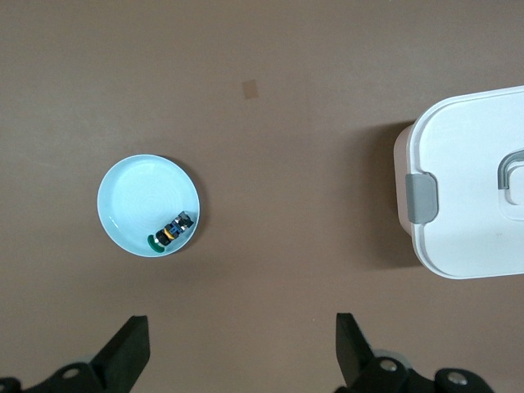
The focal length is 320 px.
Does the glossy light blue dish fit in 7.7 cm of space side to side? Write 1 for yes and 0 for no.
0
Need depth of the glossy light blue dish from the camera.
Depth: 57.1 cm.
